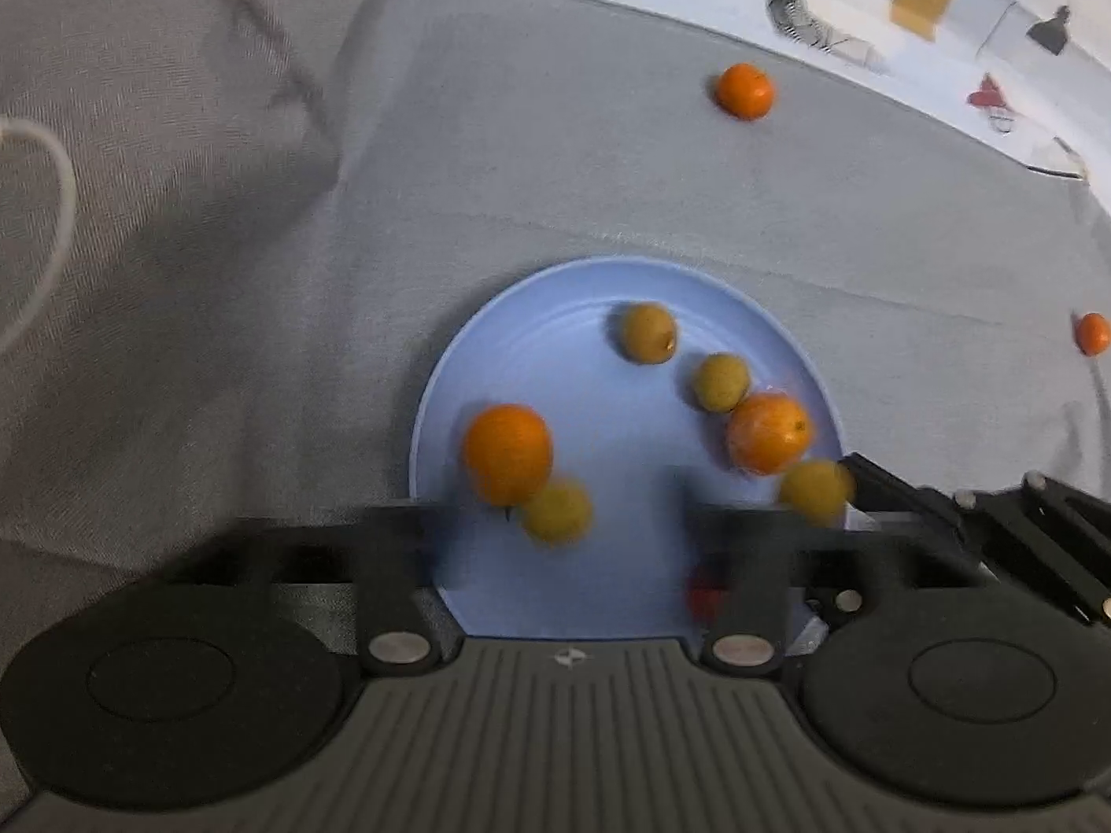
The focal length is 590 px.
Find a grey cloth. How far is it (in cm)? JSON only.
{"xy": [322, 145], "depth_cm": 23.4}
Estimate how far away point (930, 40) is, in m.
0.460
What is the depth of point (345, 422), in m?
0.230
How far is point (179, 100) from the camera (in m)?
0.140
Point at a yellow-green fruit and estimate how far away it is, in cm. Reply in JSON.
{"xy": [720, 383], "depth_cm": 25.4}
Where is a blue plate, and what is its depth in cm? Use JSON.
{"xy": [624, 422], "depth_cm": 25.4}
